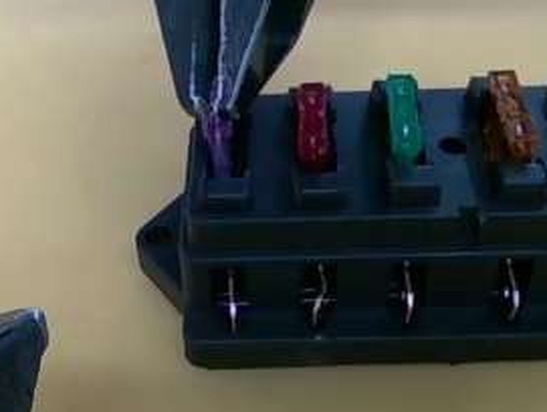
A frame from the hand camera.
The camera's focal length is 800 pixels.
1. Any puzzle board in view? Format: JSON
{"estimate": false}
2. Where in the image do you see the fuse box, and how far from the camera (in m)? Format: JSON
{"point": [463, 245], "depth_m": 0.132}
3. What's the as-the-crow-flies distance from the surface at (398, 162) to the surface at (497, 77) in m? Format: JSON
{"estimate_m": 0.027}
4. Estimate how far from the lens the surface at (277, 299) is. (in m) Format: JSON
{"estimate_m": 0.137}
